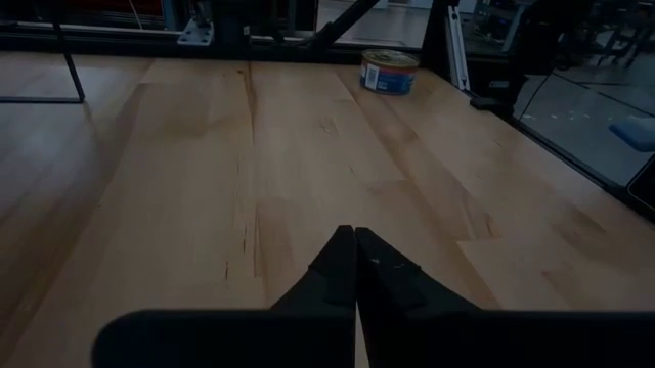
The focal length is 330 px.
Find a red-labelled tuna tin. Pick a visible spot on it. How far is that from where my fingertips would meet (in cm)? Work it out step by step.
Where the fingertips would meet: pixel (360, 245), depth ≈ 11.0 cm
Red-labelled tuna tin: pixel (390, 66), depth ≈ 45.3 cm
Ahead = object depth - fingertip depth = 45.3 - 11.0 = 34.3 cm
Right of the fingertips ≈ 7.3 cm
Down from the fingertips ≈ -18.4 cm
Total distance = √(ahead² + right² + down²) = √(34.3² + 7.3² + (-18.4)²) = 39.6 cm
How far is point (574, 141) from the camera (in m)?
2.372
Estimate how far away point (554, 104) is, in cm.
302.8
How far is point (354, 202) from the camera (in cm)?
26.1
